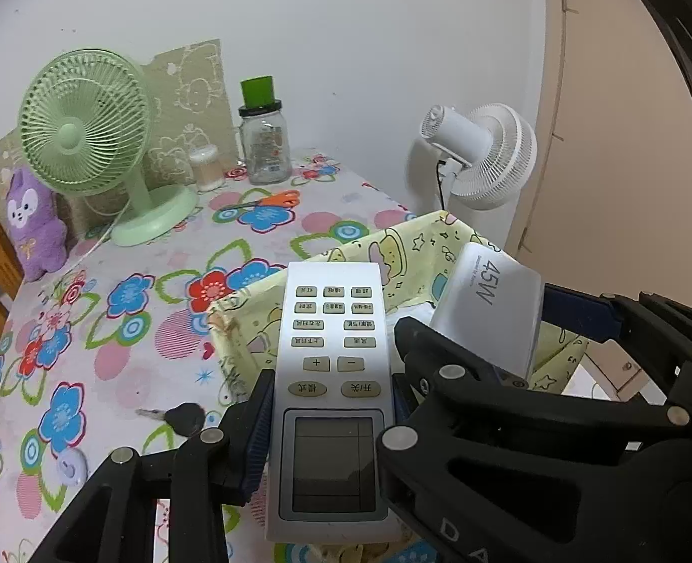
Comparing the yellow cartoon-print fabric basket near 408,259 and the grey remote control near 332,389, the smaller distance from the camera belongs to the grey remote control.
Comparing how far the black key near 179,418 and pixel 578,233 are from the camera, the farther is pixel 578,233.
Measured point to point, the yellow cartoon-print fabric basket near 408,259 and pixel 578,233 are 105cm apart.
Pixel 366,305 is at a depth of 13cm.
